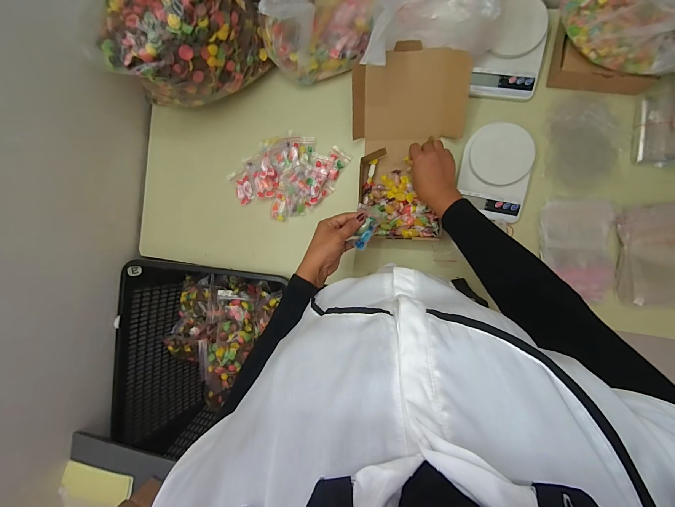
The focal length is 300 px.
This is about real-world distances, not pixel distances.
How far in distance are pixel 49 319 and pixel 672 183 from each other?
3.897 ft

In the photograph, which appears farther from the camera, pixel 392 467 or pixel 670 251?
pixel 670 251

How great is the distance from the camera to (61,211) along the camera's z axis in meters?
0.619

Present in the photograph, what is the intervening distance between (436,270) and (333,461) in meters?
0.496

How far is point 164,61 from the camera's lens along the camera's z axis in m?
0.498

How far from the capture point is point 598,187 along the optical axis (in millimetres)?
565

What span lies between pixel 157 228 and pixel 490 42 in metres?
0.807

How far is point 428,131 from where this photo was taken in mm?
611

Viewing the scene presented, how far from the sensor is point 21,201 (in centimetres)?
54.6

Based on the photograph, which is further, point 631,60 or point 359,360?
point 631,60

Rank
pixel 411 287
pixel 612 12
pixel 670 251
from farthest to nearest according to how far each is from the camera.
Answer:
pixel 670 251 → pixel 612 12 → pixel 411 287

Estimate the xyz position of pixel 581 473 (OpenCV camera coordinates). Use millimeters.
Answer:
(137, 123, 168)

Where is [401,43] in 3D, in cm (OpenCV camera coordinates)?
(11.6, -38.3, 54.6)

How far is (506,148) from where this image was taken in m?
0.570

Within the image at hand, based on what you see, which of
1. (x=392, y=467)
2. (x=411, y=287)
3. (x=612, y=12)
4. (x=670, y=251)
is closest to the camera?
(x=392, y=467)

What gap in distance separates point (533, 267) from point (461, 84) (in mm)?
357

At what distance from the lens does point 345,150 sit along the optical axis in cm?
66.0

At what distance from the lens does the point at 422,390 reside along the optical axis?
0.750 feet

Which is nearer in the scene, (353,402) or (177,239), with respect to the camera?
(353,402)

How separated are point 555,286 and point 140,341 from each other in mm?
898

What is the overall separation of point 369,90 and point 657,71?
466 mm

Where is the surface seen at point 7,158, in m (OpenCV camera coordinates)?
(-0.576, -0.166, 0.523)

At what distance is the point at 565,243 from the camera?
57.2 cm
